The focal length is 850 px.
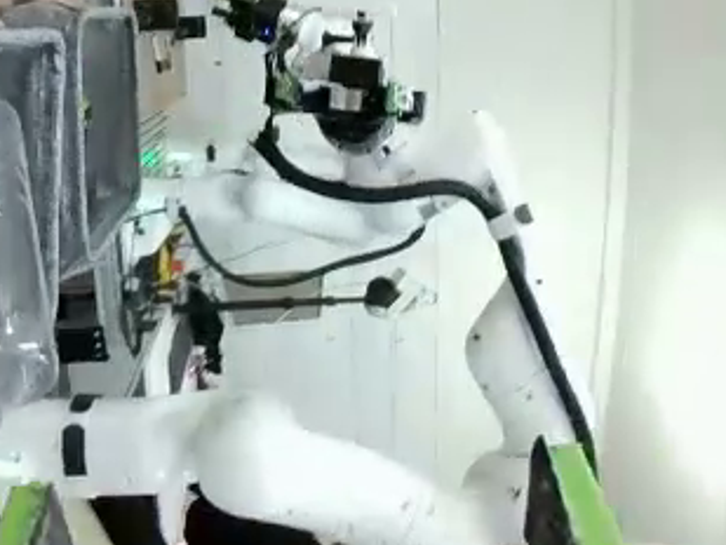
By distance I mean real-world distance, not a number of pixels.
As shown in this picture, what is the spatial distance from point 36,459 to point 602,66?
3256mm

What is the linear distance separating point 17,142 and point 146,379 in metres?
1.642

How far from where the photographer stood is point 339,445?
2.985 ft

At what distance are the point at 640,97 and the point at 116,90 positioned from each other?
9.657 ft

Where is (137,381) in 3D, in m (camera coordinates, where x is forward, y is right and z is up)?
(2.121, -0.573, -0.282)

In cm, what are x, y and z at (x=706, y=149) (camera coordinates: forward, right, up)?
(291.5, 125.1, 43.6)

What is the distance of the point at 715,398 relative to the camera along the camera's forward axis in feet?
9.774

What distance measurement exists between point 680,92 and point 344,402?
2.047 meters

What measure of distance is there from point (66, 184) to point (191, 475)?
37.3cm

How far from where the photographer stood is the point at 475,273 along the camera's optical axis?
3820mm

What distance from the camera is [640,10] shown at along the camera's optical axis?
10.814 feet

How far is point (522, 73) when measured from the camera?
141.57 inches

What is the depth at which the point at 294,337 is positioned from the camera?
3.853m

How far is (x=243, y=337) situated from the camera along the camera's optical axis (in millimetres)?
3837

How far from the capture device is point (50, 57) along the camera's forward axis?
553 mm

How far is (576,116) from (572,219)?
47.4 centimetres

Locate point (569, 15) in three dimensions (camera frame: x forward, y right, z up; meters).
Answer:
(3.511, 0.909, 1.097)

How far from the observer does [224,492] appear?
2.838ft
